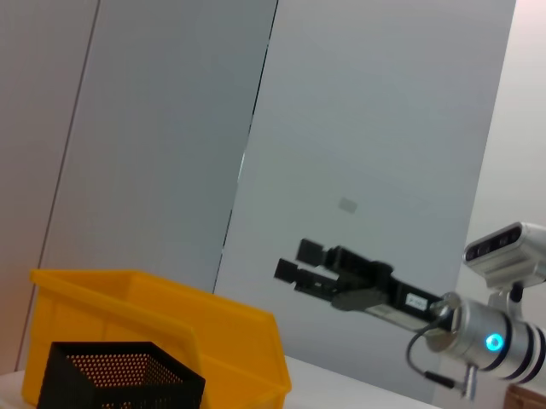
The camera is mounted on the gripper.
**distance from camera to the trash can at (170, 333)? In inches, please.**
Depth: 15.2 in.

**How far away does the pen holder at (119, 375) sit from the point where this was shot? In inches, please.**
13.8 in, roughly.

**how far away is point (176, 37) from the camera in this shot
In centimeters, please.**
Close to 67.7 cm.

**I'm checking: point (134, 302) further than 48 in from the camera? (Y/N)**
N

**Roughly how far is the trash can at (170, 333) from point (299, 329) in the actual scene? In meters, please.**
approx 0.530 m

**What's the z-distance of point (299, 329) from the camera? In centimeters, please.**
I'd estimate 88.8 cm.

